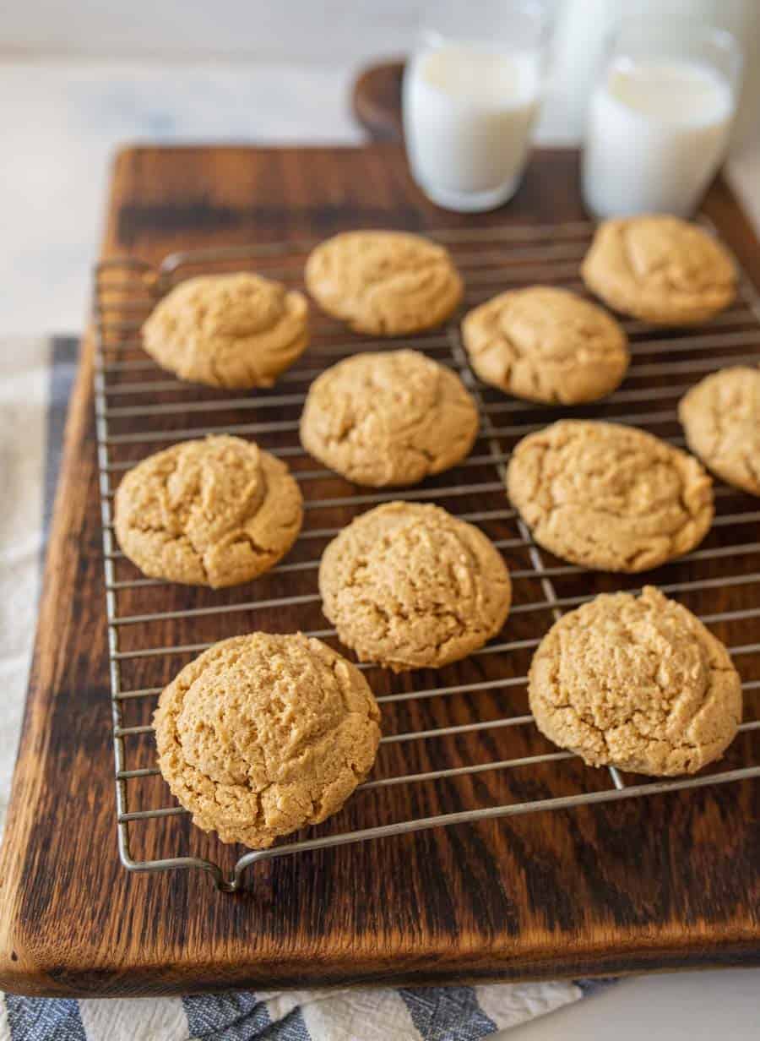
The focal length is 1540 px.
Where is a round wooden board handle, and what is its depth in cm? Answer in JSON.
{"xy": [380, 100], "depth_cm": 76.0}
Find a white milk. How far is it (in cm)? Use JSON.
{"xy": [470, 122], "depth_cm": 68.4}
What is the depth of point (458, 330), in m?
0.653
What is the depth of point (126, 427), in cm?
61.4
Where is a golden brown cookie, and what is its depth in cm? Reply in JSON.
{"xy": [265, 735], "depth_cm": 50.8}
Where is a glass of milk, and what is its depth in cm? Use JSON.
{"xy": [660, 117], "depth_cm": 69.2}
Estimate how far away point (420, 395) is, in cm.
59.4
